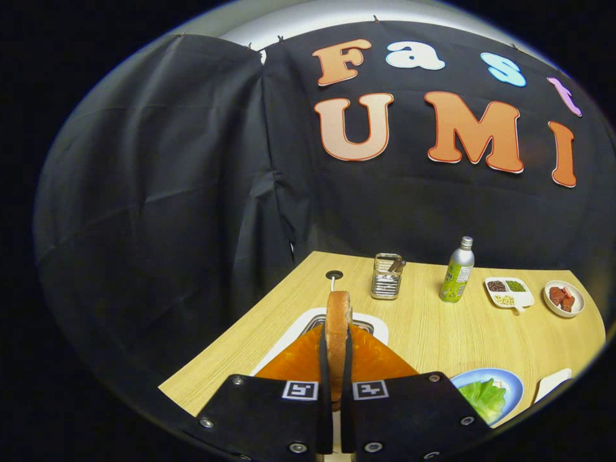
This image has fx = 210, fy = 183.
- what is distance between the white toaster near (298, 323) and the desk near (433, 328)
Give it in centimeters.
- Around 33.0 centimeters.
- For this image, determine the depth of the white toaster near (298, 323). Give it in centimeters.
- Around 24.8 centimeters.
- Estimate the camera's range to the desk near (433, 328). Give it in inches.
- Around 14.2 inches.
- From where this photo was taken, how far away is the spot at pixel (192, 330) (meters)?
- Around 0.634 meters.
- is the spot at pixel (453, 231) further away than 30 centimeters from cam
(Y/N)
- Y.
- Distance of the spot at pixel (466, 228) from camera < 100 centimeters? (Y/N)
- Y.
